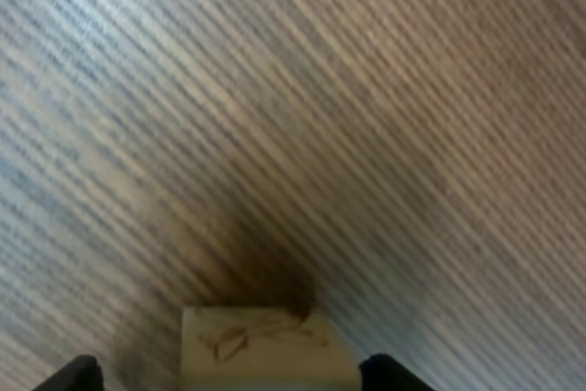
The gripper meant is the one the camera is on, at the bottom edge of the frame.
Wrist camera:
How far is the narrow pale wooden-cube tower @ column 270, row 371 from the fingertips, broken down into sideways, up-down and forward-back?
0.007 m right, then 0.013 m up, then 0.011 m back
